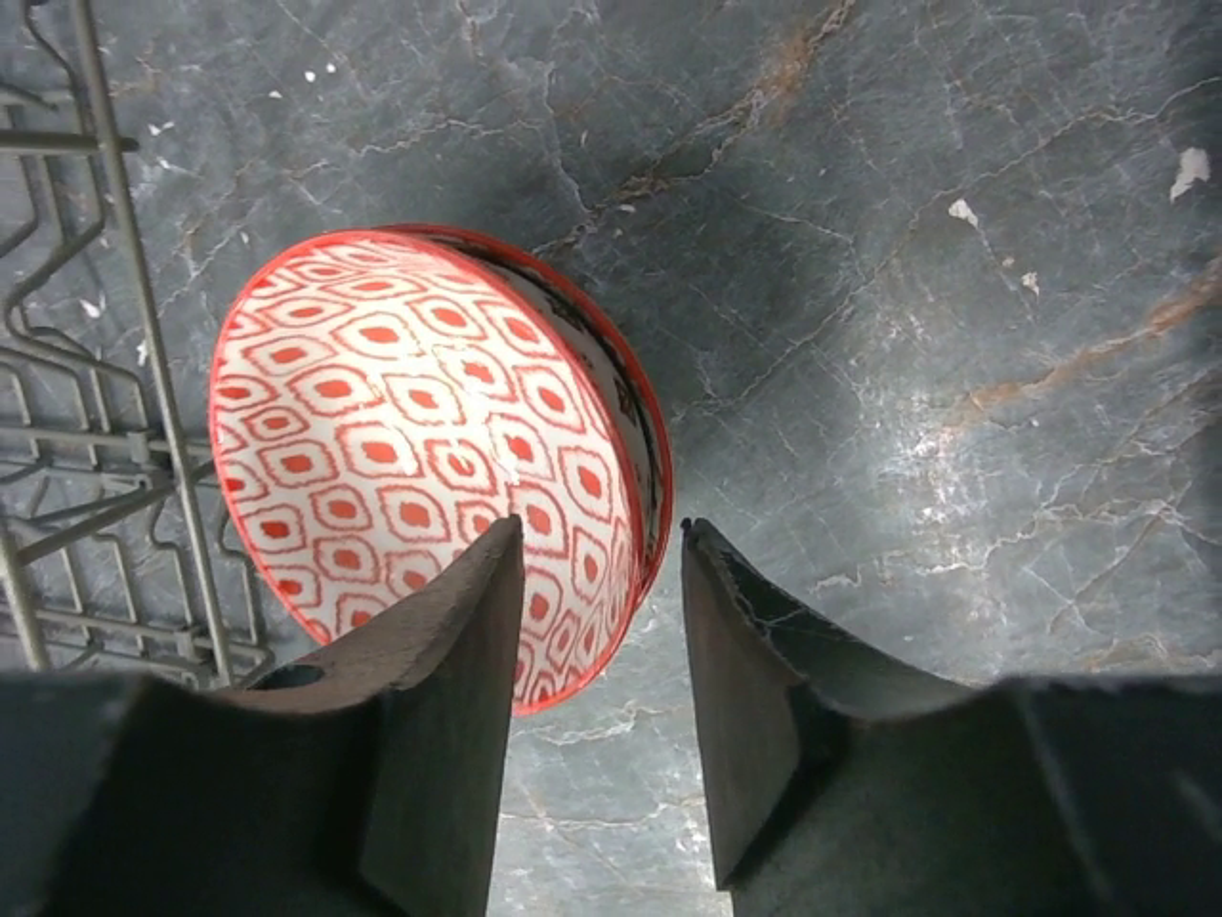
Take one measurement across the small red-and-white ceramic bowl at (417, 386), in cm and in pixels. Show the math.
Real size ≈ 11.4 cm
Opposite edges: (213, 370), (666, 534)
Apparent size = √((666 - 213)² + (534 - 370)²) = 482 px
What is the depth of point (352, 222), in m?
0.227
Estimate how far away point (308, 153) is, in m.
0.223
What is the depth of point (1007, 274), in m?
0.185
